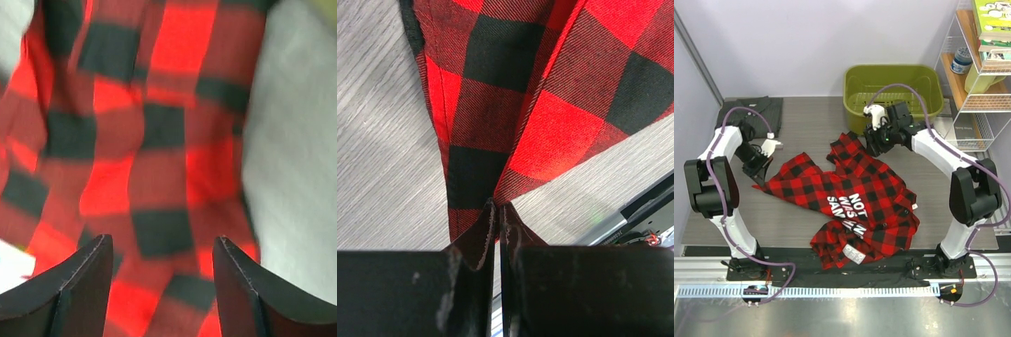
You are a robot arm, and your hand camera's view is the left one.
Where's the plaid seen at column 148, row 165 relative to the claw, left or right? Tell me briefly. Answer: Should be left.
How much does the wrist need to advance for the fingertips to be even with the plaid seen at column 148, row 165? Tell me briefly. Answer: Estimated 9.1 centimeters.
